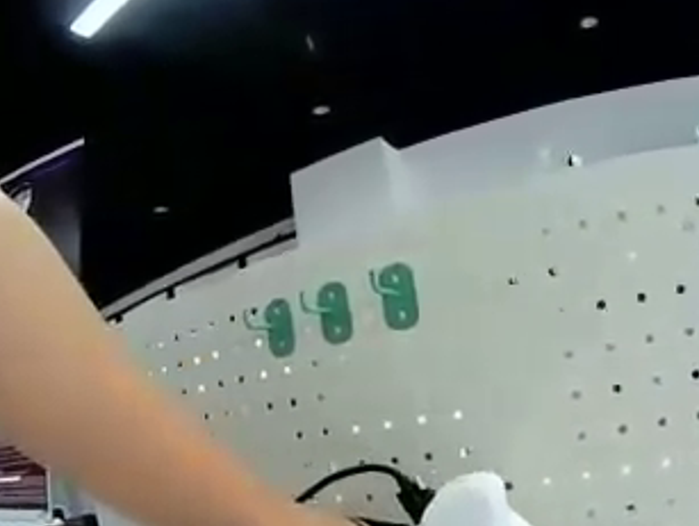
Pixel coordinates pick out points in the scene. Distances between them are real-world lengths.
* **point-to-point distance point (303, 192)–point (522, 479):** 317 centimetres.
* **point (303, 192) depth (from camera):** 335 centimetres.
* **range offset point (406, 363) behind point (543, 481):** 6 centimetres.
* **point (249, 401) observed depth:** 38 centimetres.
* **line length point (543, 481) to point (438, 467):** 7 centimetres.
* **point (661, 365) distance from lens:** 24 centimetres.
